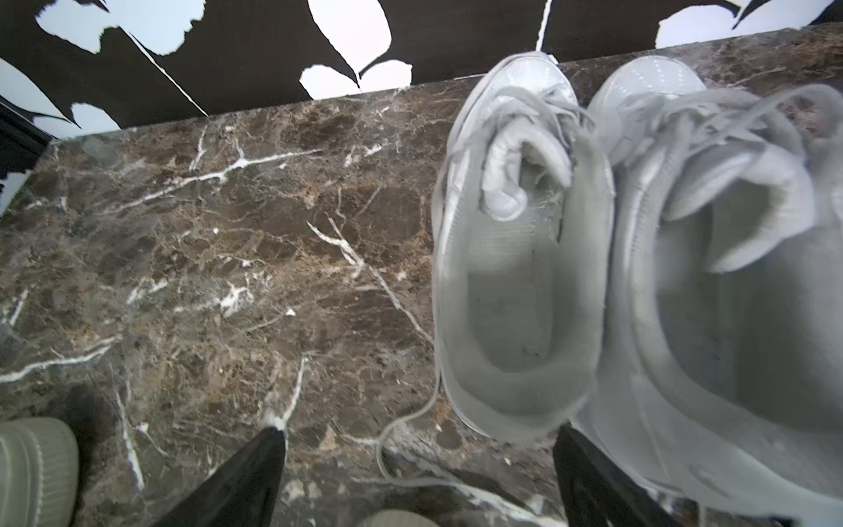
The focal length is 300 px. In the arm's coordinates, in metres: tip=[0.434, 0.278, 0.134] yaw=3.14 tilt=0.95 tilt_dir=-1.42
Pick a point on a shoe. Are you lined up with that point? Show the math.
Shoe: pixel (712, 412)
Spot straight below the gripper: (456, 436)
Offset right in the image: about 0.087 m
Offset up in the image: about 0.007 m
Image right, in the arm's axes = (cos(yaw), sin(yaw)) = (cos(3.14), sin(3.14)) = (-1.000, 0.002)
Image up, in the arm's axes = (-sin(yaw), cos(yaw)) = (-0.002, -1.000)
Move = offset right * image right + offset up * image up = 0.087 * (-1.000, 0.002) + 0.007 * (-0.002, -1.000) = (-0.087, -0.007) m
Goal = tip + move = (0.434, 0.278) + (-0.087, -0.007) = (0.347, 0.271) m
Length of the move = sqrt((-0.087)^2 + (-0.007)^2) = 0.087 m
Lined up (within 0.02 m)? 0.087 >= 0.02, so no
